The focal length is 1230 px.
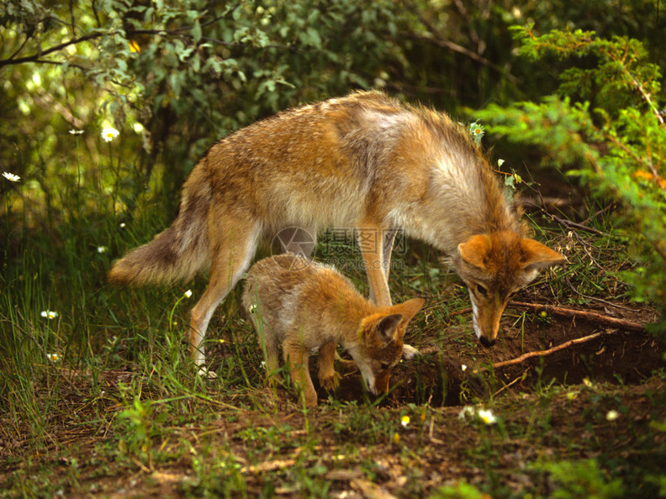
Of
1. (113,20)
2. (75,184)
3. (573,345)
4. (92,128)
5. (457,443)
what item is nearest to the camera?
(457,443)

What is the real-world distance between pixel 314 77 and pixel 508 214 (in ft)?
17.0

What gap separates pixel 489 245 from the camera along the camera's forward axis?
838 cm

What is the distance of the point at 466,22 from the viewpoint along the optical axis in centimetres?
1863

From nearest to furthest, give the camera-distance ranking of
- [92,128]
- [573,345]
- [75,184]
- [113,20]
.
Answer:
[573,345]
[113,20]
[75,184]
[92,128]

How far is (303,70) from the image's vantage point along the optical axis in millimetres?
14424

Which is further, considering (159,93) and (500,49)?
(500,49)

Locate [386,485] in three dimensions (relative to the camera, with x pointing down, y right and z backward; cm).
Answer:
(109, 25, -569)

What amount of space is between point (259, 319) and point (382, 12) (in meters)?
6.43

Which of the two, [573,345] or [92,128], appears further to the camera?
[92,128]

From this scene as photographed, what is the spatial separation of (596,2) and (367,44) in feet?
9.88

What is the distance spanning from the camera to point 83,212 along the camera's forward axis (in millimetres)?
13263

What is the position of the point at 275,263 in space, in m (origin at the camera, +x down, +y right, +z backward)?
(0.11, -0.45, -9.63)

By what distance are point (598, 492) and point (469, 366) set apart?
14.0 ft

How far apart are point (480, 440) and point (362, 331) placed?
1.84 meters

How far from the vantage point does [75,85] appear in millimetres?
18675

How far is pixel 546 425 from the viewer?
6.27 meters

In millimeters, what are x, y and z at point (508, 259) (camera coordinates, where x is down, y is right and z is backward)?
(66, 1188, -8330)

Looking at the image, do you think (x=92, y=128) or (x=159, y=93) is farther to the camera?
(x=92, y=128)

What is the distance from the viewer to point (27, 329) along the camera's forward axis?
9.47 m

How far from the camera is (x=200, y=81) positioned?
12929mm

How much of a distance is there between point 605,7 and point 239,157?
23.3 feet

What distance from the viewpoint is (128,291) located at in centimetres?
1142
